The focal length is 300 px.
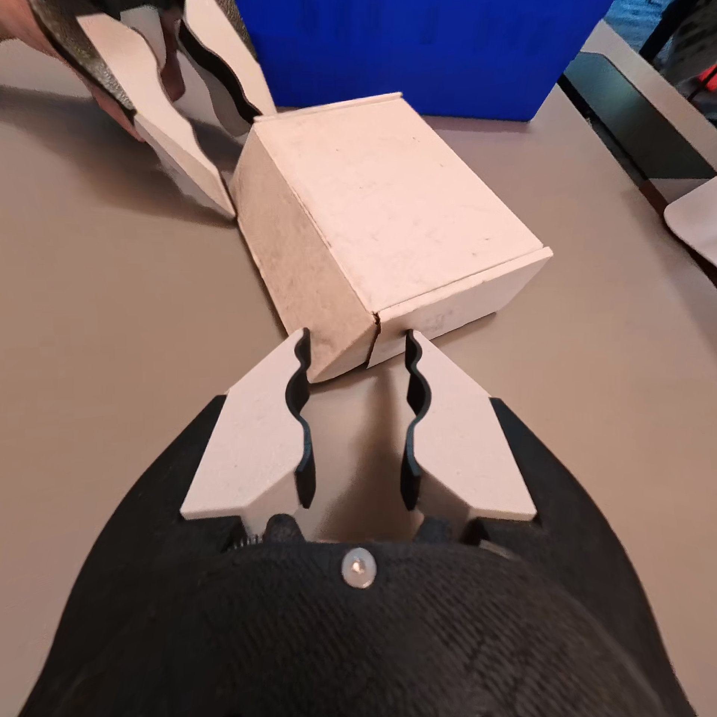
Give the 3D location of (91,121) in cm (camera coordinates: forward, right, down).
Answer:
(23.6, -20.9, -18.6)

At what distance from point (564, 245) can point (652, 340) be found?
0.094m

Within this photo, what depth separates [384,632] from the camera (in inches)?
1.69

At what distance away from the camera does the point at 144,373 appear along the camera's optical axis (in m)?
0.159

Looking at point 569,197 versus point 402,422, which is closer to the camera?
point 402,422

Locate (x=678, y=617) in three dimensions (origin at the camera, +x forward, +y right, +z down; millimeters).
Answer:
(141, 150, 121)

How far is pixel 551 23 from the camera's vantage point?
0.239 meters

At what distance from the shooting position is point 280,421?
0.083m

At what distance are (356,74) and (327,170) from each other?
0.171 meters

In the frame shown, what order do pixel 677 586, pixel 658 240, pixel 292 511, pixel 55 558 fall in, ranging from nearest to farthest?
pixel 292 511, pixel 55 558, pixel 677 586, pixel 658 240

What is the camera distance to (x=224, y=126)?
0.234m

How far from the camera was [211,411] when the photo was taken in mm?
86

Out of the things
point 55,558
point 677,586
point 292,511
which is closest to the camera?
point 292,511

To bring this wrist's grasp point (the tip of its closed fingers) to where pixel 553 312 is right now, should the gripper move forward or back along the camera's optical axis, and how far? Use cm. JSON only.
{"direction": "forward", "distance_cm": 5.9}

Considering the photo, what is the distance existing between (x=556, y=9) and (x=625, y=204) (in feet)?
0.534

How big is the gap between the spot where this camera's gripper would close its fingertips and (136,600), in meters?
0.122

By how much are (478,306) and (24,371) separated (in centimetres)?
24.0

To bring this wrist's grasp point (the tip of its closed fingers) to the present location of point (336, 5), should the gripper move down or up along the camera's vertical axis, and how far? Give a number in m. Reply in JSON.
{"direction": "up", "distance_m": 0.239}

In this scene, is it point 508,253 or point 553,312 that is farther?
point 553,312

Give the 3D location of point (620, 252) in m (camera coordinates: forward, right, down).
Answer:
(0.245, 0.214, -0.087)

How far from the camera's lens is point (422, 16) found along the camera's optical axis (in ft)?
0.745

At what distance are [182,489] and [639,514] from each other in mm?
216

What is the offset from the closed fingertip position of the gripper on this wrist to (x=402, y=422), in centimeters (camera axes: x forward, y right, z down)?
(1.3, 2.4, 4.9)

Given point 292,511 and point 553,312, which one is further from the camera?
point 553,312

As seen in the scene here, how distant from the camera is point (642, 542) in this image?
0.154 meters

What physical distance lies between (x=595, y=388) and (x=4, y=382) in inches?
12.84

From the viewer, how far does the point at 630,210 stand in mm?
271
